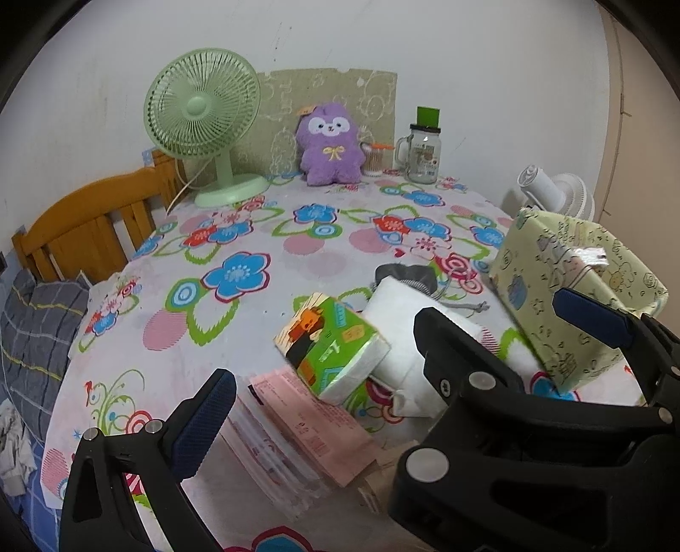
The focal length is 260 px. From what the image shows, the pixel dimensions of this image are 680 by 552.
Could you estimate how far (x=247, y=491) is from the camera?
0.400 feet

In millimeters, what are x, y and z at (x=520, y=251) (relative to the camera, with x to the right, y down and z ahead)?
(171, -44, 208)

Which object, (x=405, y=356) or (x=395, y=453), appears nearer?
(x=395, y=453)

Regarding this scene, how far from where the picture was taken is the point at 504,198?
0.770m

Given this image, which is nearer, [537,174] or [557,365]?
[557,365]

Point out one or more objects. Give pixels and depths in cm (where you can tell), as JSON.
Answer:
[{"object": "pink packet", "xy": [306, 425], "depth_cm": 14.6}, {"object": "yellow fabric bin", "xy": [540, 289], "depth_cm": 18.4}, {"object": "purple plush", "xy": [330, 147], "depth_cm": 49.1}, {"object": "wooden headboard", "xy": [89, 229]}, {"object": "orange lid", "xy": [382, 147], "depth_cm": 53.2}, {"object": "green tissue pack", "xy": [336, 346], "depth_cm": 15.9}]

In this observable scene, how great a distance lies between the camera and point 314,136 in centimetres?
49.1

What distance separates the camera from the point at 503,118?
57.2cm

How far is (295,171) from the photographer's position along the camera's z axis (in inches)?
24.76

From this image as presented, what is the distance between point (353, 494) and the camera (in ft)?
0.408

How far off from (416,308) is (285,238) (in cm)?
23.2

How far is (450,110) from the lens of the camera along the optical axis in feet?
1.841

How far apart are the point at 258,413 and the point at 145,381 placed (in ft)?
0.416

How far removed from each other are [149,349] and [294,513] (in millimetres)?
201

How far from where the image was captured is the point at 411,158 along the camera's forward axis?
1.752 ft

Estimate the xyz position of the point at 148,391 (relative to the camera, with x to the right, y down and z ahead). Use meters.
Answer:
(-0.167, 0.082, 0.169)

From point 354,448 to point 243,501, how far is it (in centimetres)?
8.0
